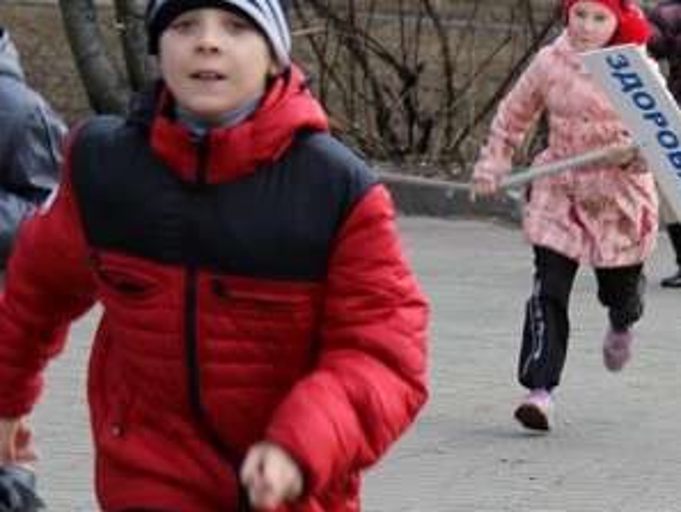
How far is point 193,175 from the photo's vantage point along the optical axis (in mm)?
4240

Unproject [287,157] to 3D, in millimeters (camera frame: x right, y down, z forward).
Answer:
(-80, -150, 4269)

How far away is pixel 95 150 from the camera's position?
435cm

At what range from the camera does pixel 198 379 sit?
421 cm

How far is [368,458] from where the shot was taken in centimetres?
416

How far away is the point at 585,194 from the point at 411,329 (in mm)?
5686

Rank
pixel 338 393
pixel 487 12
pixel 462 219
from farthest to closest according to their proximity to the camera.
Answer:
pixel 487 12 > pixel 462 219 > pixel 338 393

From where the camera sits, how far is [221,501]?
13.8ft

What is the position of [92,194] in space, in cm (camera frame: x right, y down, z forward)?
(-38, -10, 432)

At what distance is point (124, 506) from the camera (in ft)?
13.9

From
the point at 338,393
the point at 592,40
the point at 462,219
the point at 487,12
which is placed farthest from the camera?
the point at 487,12

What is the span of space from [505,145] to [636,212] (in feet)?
1.82

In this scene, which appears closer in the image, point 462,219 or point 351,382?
point 351,382

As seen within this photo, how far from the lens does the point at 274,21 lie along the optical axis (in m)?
4.32

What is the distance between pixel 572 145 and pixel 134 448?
19.4 feet

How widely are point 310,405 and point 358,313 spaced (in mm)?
247

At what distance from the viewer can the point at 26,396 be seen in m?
4.58

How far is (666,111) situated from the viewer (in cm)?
929

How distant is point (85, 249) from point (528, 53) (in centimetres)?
1470

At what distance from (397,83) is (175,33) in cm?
1601

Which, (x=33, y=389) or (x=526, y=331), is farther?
(x=526, y=331)

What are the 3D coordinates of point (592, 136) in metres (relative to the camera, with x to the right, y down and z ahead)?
(0.89, -0.42, 9.97)

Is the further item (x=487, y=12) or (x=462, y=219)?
(x=487, y=12)
